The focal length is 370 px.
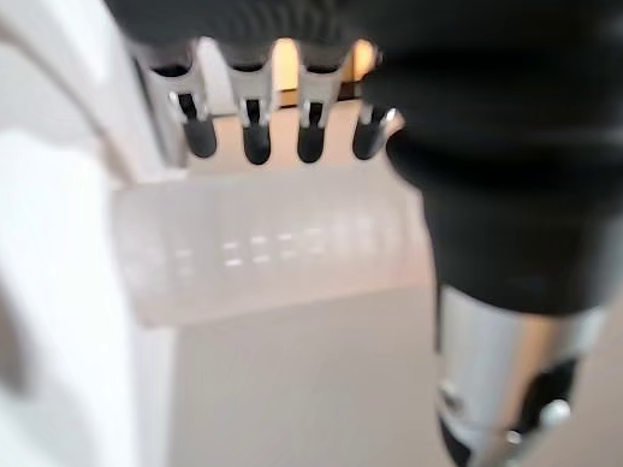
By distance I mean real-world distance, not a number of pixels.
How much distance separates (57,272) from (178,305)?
4.5cm

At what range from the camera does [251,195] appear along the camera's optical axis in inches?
5.04

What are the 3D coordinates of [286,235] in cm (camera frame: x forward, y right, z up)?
(12.3, -0.8, -0.1)

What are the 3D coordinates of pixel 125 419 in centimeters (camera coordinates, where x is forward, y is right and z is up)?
(12.0, -6.3, -6.3)

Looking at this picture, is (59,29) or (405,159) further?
(59,29)

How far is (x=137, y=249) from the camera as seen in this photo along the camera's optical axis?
0.428 feet

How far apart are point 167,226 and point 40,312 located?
2.07 inches

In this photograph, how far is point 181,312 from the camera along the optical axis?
0.133m

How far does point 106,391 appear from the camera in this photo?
0.358ft

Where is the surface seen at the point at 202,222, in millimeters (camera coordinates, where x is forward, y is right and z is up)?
(128, -37, 4)

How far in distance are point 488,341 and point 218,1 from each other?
0.260ft

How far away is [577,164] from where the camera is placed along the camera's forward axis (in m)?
0.052

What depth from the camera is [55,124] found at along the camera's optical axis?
10.9cm

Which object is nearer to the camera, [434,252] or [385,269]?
[434,252]

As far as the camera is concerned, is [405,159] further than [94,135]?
No

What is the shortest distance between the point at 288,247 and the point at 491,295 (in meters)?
0.070

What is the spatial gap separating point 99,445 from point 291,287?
0.073m

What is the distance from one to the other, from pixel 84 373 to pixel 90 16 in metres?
0.144

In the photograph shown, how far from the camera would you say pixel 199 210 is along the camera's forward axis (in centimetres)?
13.0

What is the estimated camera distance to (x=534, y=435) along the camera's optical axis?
75 mm

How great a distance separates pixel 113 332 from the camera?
4.82 inches
